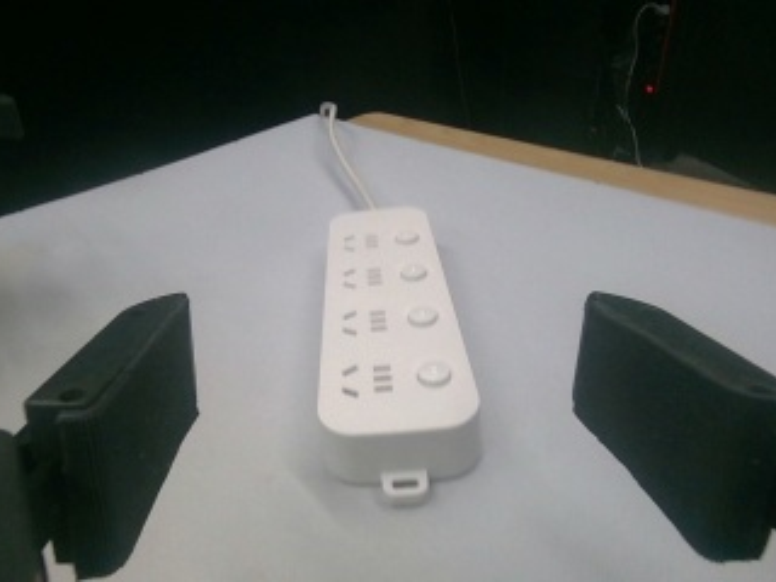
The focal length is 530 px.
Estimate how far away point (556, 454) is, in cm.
22.4
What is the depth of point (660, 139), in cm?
185.1
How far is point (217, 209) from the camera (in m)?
0.482
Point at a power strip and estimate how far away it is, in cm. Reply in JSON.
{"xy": [398, 396], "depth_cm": 21.9}
